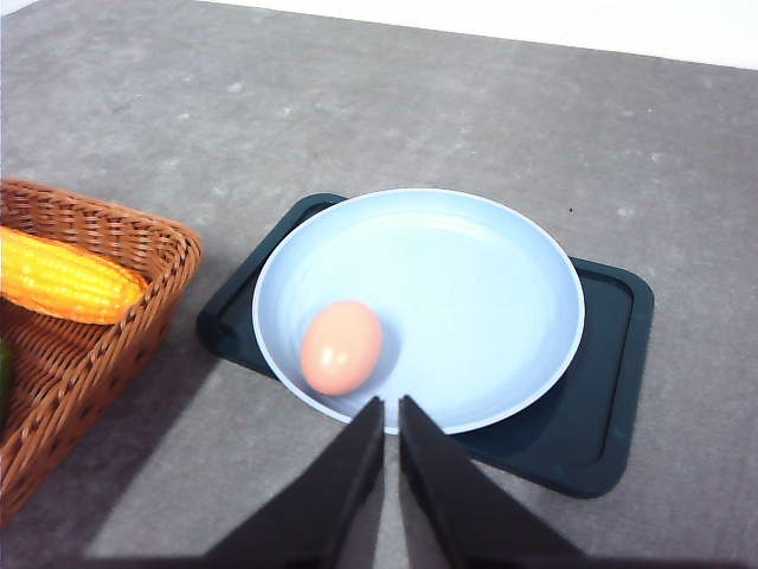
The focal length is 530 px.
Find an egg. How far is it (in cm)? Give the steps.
Pixel: (340, 349)
Edge pixels: (328, 393), (354, 300)
Apparent size = sqrt((354 - 328)**2 + (393 - 300)**2) = 97 px
Real size ~ 5.5 cm
Distance from the camera = focal length * real size / apparent size = 530 * 5.5 / 97 = 30.1 cm
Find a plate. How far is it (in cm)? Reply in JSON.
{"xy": [471, 291], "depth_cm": 35.7}
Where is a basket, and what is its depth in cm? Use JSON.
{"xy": [51, 396], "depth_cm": 25.3}
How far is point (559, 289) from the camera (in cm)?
33.6
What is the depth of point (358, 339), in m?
0.291
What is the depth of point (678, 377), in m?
0.317
